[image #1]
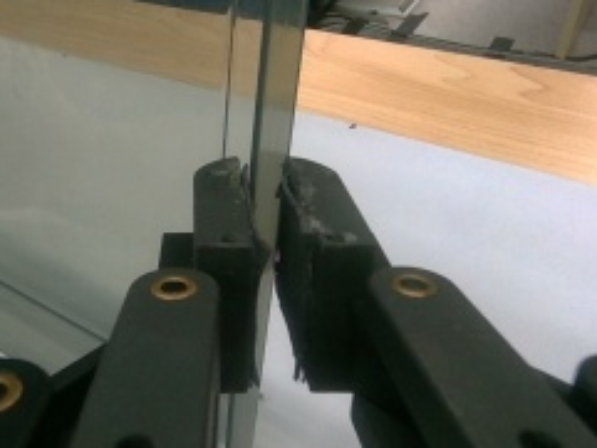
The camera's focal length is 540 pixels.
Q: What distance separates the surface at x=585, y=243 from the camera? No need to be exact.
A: 206 mm
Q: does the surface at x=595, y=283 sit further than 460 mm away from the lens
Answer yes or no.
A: no
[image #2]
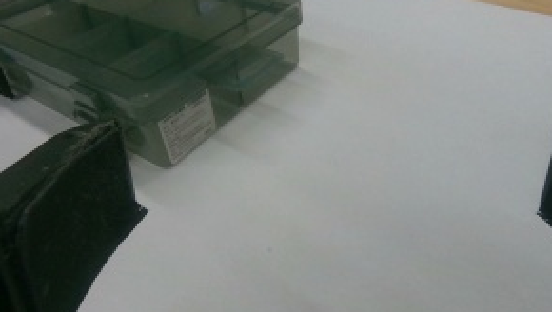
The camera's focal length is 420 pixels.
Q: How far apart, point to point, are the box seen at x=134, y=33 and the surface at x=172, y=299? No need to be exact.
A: 183 mm
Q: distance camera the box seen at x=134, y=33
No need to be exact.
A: 277 mm
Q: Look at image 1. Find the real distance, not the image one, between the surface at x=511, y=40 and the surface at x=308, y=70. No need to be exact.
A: 1410 mm
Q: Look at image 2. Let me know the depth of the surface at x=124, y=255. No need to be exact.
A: 187 mm
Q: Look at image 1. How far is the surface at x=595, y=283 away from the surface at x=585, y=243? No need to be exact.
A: 17 mm
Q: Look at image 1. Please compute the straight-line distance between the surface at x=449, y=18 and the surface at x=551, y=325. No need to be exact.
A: 1654 mm
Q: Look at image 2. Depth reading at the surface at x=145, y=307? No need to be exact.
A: 168 mm
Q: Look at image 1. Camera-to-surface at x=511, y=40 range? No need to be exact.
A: 1556 mm
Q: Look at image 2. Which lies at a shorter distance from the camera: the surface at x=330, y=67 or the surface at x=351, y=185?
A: the surface at x=351, y=185
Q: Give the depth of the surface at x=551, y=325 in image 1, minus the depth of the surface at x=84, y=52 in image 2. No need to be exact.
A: -66 mm
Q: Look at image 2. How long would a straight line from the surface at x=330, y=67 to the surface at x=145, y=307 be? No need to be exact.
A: 194 mm
